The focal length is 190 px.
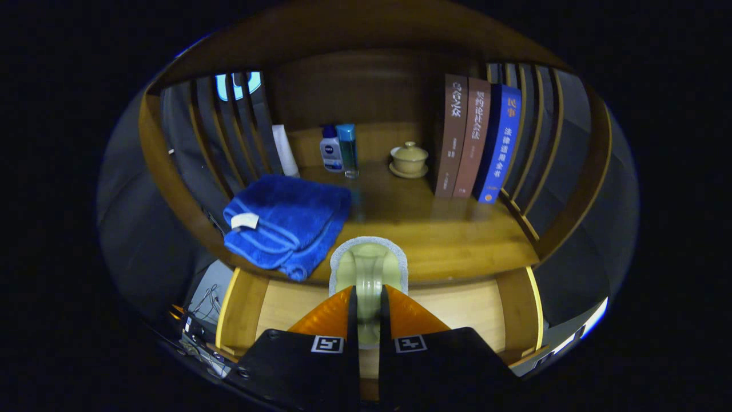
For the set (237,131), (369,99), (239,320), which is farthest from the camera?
(369,99)

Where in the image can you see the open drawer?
[458, 309]

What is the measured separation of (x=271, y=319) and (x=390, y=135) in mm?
540

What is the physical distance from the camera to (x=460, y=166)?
0.291 m

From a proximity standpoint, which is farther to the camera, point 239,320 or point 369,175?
point 369,175

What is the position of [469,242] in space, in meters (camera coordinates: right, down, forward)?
(0.150, 0.051, 0.254)

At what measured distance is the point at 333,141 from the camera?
1.243ft

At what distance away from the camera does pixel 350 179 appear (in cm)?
41.8

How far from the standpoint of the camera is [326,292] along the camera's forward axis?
1.074 feet

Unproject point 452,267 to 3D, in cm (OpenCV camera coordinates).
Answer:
(11.0, 8.2, 22.5)

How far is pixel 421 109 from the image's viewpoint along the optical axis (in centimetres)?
35.6

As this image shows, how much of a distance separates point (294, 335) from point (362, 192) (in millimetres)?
334

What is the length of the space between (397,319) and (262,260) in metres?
0.216

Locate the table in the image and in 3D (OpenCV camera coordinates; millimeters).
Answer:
(458, 241), at (134, 47, 260)

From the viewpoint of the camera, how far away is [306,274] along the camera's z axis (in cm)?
21.2

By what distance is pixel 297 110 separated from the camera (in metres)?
0.366

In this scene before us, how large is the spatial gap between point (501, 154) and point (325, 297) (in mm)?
431

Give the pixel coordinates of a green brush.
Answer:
(369,269)

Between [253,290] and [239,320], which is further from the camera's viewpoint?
[253,290]

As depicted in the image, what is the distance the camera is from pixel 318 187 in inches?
11.43
